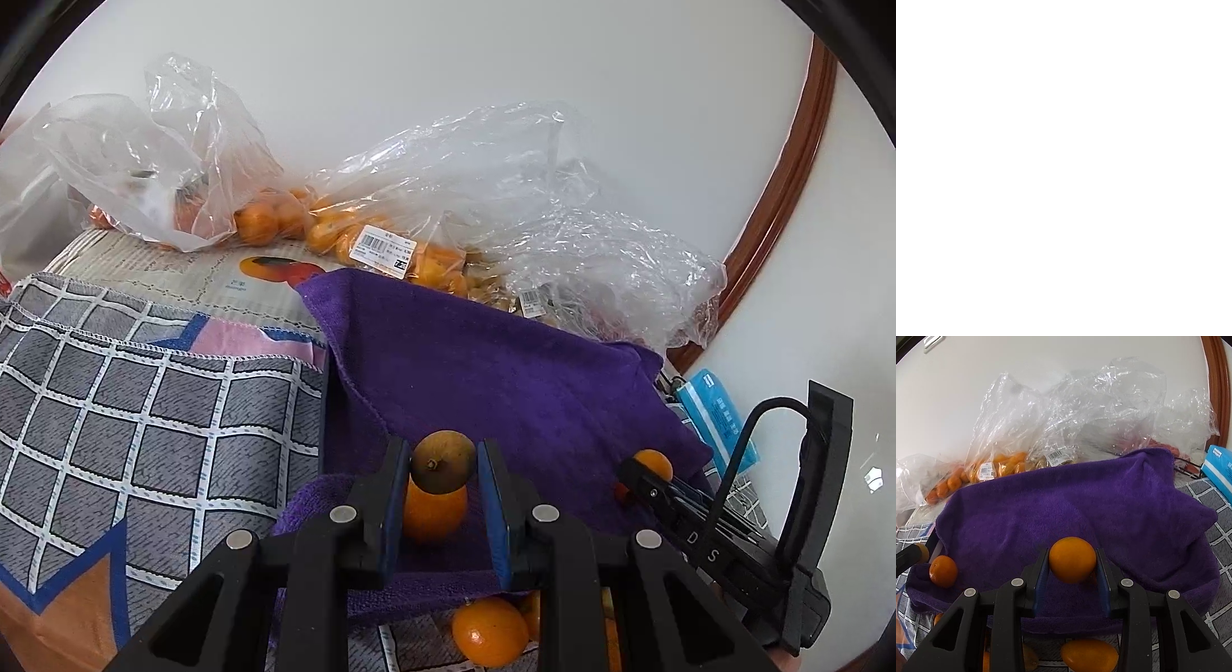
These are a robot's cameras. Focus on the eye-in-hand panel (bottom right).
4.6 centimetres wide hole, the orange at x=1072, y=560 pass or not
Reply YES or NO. YES
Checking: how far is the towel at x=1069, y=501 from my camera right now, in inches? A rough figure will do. About 8 inches from the camera.
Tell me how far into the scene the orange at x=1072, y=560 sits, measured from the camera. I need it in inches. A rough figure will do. Somewhere near 4 inches.
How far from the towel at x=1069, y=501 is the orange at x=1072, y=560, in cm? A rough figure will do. Estimated: 12 centimetres.
